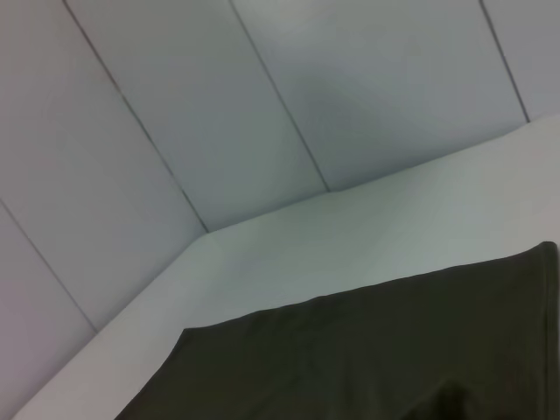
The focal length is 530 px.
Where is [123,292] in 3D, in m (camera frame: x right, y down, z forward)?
(-0.339, 0.171, 1.120)

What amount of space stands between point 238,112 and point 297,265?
16.45 inches

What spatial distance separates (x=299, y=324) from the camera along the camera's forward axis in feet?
2.169

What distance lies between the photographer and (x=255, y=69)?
1051 mm

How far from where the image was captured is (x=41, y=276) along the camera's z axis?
0.991 m

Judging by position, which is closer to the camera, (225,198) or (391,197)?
(391,197)

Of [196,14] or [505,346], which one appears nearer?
[505,346]

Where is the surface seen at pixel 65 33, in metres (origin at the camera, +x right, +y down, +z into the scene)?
(-0.461, -0.374, 1.123)

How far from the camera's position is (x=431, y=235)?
702 millimetres

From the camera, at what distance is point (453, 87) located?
36.18 inches

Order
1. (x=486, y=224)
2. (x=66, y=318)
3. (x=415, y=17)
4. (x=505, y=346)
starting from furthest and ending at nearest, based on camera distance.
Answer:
(x=66, y=318) > (x=415, y=17) > (x=486, y=224) > (x=505, y=346)

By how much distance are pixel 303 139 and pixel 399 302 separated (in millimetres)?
559

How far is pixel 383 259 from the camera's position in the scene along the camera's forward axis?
27.91 inches

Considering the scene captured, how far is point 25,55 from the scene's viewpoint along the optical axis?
1047mm

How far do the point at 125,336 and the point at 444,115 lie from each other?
2.267 ft

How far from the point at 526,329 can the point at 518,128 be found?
548mm

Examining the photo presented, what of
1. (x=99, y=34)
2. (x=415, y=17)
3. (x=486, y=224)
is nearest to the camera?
(x=486, y=224)

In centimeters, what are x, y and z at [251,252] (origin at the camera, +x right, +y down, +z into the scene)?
(-6.4, 7.9, 101.8)

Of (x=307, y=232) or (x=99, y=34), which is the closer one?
(x=307, y=232)

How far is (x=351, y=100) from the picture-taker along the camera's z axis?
100.3cm

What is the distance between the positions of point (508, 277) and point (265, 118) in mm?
673

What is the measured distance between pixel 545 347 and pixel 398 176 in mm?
600

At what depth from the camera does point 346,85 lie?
993 mm
